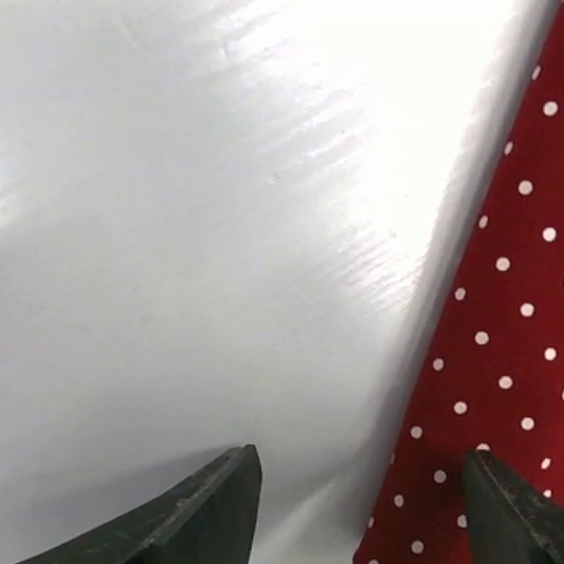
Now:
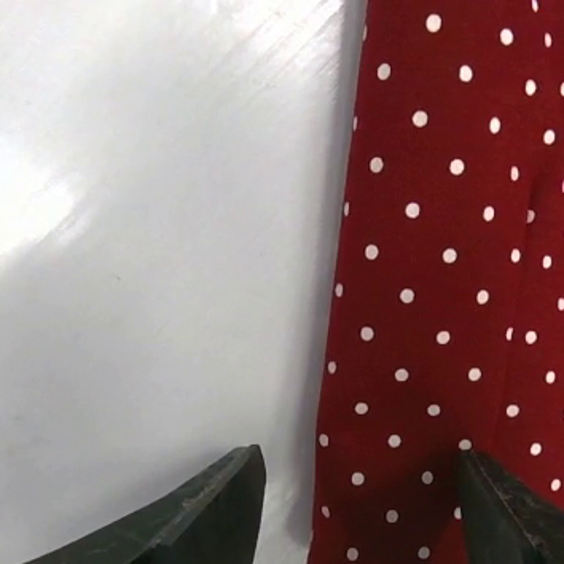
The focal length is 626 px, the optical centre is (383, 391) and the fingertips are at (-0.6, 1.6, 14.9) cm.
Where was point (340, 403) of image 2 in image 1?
[441, 399]
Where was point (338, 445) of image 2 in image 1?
[429, 439]
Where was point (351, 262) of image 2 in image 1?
[478, 270]
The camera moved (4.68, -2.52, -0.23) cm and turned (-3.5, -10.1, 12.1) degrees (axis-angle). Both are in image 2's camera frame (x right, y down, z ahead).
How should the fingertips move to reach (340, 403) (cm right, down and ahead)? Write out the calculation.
In image 1: (441, 399)
Lens distortion: small
With the camera's turn undone = (441, 399) rotated by (3.5, 10.1, -12.1) degrees = (551, 336)
Shift in x = 551 − 340 = 211 px
Pixels from centre = 551 − 383 = 168 px
Depth = (focal length × move right − pixels from centre × move ahead) / shift = (626 × 4.68 − 168 × (-0.23)) / 211 = (2929.68 − (-38.64)) / 211 = 2968.32 / 211 = 14.1 cm
Right of the camera = (x − centre x) × depth / focal length = (340 − 383) × 14.1 / 626 = -1.0 cm
Down from the camera = (y − centre y) × depth / focal length = (403 − 391) × 14.1 / 626 = 0.3 cm
From the fingertips = (right, down, depth) − fingertips = (-1.0, 0.3, 14.1) − (-0.6, 1.6, 14.9) = (-0.4, -1.3, -0.8) cm
Is that point where the fingertips would close? maybe
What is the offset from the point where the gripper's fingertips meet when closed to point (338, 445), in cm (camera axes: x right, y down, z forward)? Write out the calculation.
In image 1: (429, 439)
Lens distortion: small
With the camera's turn undone = (429, 439) rotated by (3.5, 10.1, -12.1) degrees = (547, 379)
Shift in x = 547 − 338 = 209 px
Pixels from centre = 547 − 383 = 164 px
Depth = (focal length × move right − pixels from centre × move ahead) / shift = (626 × 4.68 − 164 × (-0.23)) / 209 = (2929.68 − (-37.72)) / 209 = 2967.4 / 209 = 14.2 cm
Right of the camera = (x − centre x) × depth / focal length = (338 − 383) × 14.2 / 626 = -1.0 cm
Down from the camera = (y − centre y) × depth / focal length = (445 − 391) × 14.2 / 626 = 1.2 cm
From the fingertips = (right, down, depth) − fingertips = (-1.0, 1.2, 14.2) − (-0.6, 1.6, 14.9) = (-0.4, -0.4, -0.7) cm
Is that point where the fingertips would close? yes
